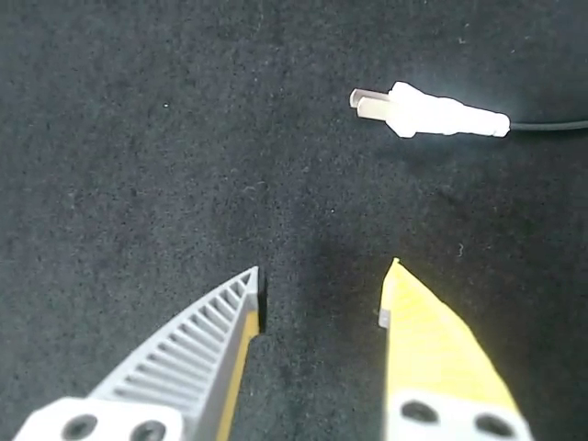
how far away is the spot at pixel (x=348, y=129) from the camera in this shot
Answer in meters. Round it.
0.15 meters

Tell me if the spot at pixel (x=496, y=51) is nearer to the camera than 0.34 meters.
yep

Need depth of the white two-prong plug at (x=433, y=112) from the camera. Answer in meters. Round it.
0.14 meters

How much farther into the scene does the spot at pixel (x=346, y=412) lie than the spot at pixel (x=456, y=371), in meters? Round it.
0.06 meters

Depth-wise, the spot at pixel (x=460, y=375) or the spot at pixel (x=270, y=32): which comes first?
the spot at pixel (x=460, y=375)

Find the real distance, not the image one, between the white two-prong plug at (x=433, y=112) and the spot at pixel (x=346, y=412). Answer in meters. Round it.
0.11 meters

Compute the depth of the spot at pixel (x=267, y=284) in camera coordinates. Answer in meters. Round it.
0.15 meters

